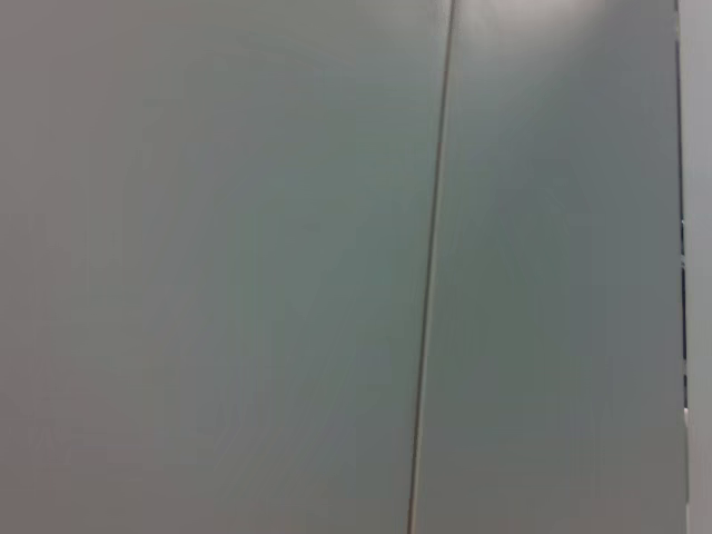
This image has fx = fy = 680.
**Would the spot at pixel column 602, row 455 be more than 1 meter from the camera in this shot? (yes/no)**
no

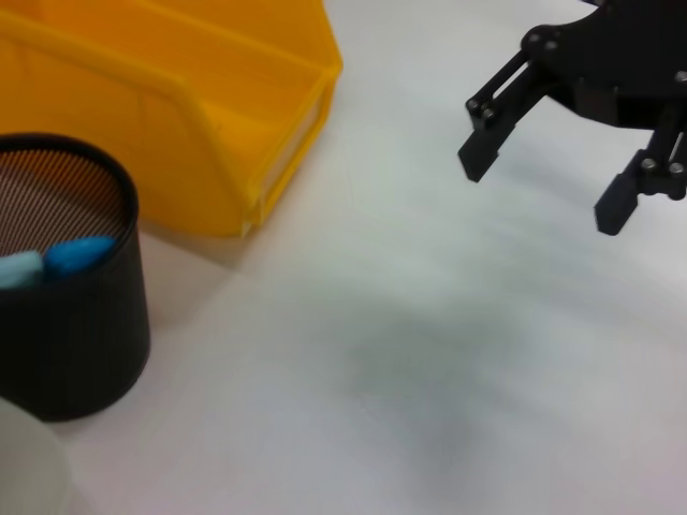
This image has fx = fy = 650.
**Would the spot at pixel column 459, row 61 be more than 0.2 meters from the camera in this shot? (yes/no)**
yes

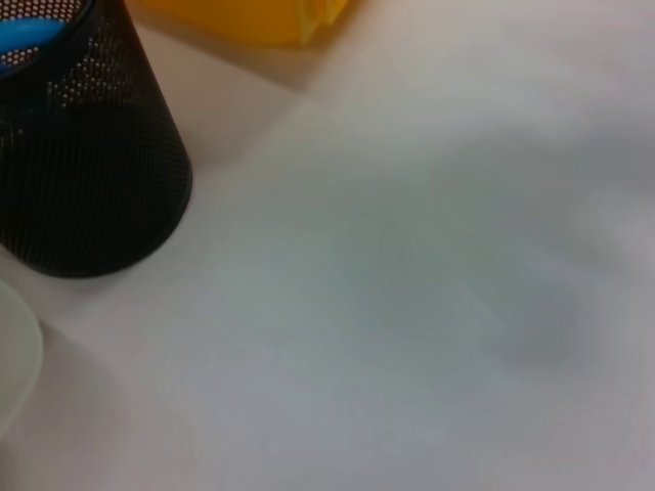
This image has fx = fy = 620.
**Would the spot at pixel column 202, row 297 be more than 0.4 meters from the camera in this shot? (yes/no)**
no

